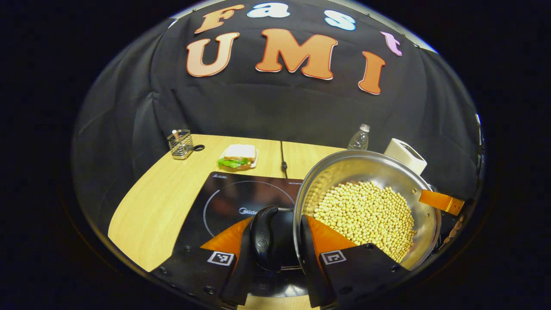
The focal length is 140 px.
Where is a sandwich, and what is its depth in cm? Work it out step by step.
Location: (239, 155)
Edge pixels: (223, 156), (255, 157)
Apparent span = sqrt((255 - 223)**2 + (157 - 156)**2) = 32 px
Actual span ~ 11.2 cm
Distance = focal length * actual span / apparent span = 140 * 11.2 / 32 = 49.0 cm
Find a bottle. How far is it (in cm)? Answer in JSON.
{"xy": [360, 139], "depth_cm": 37.3}
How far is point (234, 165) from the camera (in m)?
0.441
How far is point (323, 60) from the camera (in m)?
0.436
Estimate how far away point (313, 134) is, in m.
0.687
